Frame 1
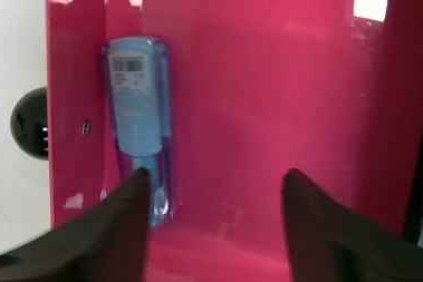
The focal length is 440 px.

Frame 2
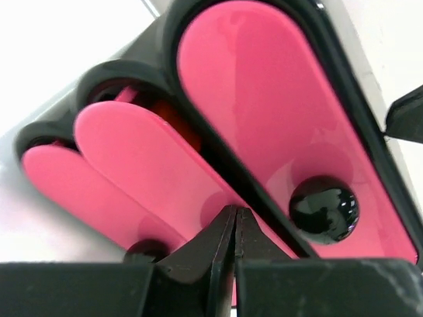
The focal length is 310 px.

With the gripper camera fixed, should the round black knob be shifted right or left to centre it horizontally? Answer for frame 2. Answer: left
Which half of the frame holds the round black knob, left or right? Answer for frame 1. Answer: left
